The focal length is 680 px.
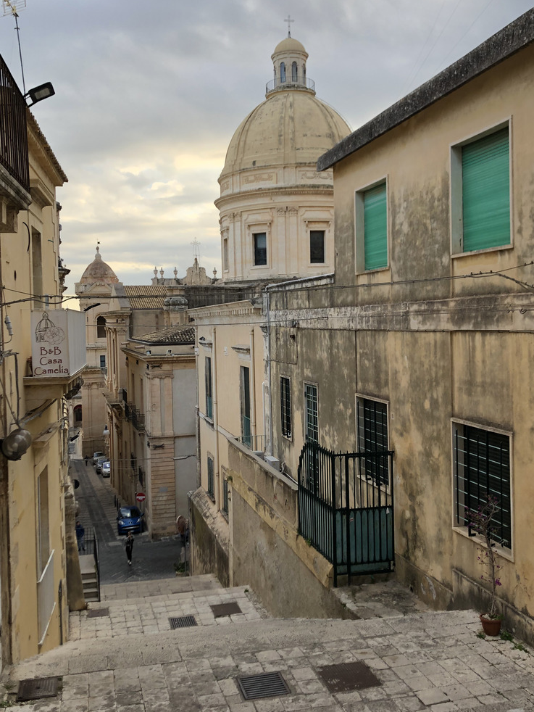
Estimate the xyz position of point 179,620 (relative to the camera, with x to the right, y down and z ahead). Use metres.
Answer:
(-1.70, 5.12, 13.18)

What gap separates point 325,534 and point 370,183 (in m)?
5.16

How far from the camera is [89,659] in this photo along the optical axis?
267 inches

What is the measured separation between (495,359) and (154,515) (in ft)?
77.2

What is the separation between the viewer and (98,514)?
109 feet

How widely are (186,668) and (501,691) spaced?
2.73 metres

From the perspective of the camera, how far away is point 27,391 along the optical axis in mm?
9183

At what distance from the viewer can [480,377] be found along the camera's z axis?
7465 millimetres

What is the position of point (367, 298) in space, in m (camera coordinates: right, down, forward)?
(1.53, -0.88, 10.37)

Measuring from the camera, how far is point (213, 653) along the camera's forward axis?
6641mm

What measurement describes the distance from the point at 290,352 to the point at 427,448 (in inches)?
237

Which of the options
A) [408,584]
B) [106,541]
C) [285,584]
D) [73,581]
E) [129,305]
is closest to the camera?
[408,584]

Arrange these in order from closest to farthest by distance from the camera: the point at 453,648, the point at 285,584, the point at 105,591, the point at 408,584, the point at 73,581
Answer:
the point at 453,648, the point at 408,584, the point at 285,584, the point at 73,581, the point at 105,591

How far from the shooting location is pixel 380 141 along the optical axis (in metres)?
9.89

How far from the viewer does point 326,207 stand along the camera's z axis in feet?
99.0

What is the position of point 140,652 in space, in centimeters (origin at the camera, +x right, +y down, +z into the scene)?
(-127, 297, 679)

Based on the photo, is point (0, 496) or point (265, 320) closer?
point (0, 496)

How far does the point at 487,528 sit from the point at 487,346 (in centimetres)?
190

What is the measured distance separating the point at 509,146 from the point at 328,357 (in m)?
5.58

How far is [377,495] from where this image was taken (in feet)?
33.0

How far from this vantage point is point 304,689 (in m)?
5.78

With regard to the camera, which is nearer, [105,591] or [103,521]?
[105,591]

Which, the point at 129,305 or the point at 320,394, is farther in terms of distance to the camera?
the point at 129,305
